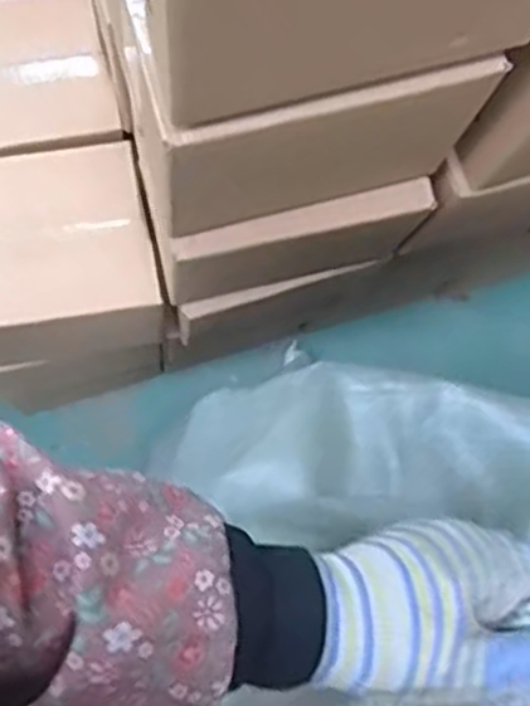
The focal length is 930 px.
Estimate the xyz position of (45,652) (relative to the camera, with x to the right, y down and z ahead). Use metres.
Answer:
(-0.075, 0.102, 0.318)

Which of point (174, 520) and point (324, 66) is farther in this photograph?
point (324, 66)

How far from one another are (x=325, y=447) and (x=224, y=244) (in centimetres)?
18.2

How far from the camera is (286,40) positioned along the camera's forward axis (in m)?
0.444

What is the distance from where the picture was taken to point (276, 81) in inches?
18.66

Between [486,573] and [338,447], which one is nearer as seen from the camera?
[486,573]

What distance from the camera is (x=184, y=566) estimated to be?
330 millimetres

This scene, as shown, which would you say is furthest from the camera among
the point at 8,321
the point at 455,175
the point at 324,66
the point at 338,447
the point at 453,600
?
the point at 8,321

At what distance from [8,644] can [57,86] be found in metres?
0.655

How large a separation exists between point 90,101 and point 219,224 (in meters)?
0.283

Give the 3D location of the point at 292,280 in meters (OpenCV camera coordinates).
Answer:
(0.024, -0.065, 0.830)

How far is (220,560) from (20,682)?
0.274ft

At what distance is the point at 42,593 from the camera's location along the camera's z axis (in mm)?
321

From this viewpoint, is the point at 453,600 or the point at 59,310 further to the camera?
the point at 59,310

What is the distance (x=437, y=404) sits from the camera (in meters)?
0.614

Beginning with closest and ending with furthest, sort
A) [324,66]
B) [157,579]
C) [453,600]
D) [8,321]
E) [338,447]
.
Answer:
[157,579] < [453,600] < [324,66] < [338,447] < [8,321]

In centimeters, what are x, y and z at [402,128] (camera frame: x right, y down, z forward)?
(8.5, -14.0, 58.2)

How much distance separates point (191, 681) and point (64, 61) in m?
0.671

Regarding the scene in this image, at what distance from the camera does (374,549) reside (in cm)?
39.4

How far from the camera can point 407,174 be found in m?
0.659

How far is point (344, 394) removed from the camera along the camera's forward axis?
2.009 feet

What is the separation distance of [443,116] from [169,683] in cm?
38.9

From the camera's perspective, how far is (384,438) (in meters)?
0.596
